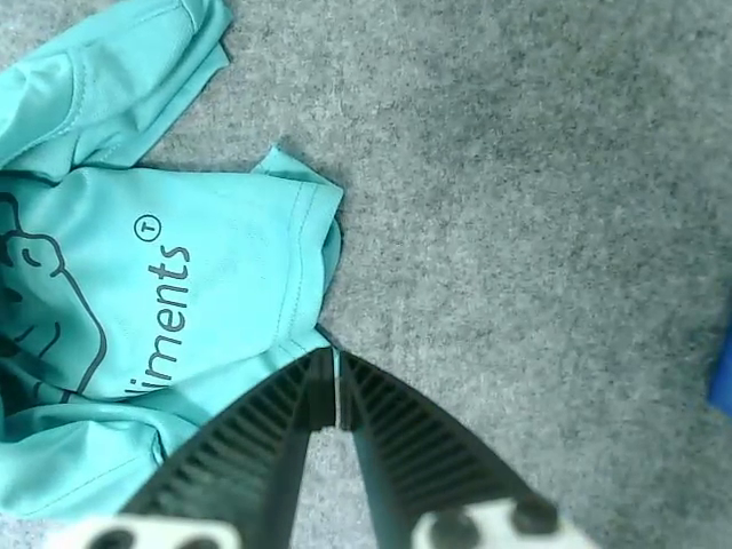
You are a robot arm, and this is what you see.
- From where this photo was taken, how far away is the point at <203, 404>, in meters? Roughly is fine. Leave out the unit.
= 0.25
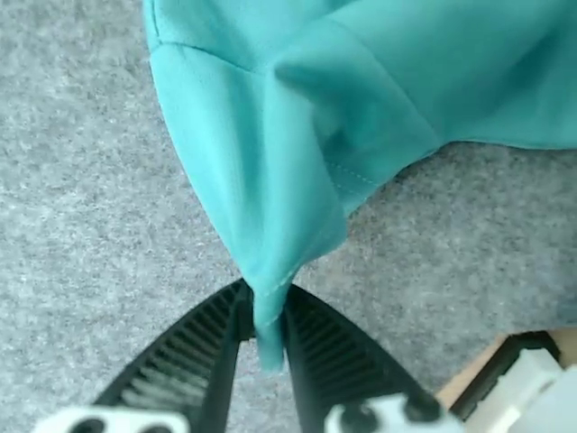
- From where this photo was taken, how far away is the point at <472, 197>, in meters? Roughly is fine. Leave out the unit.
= 0.15
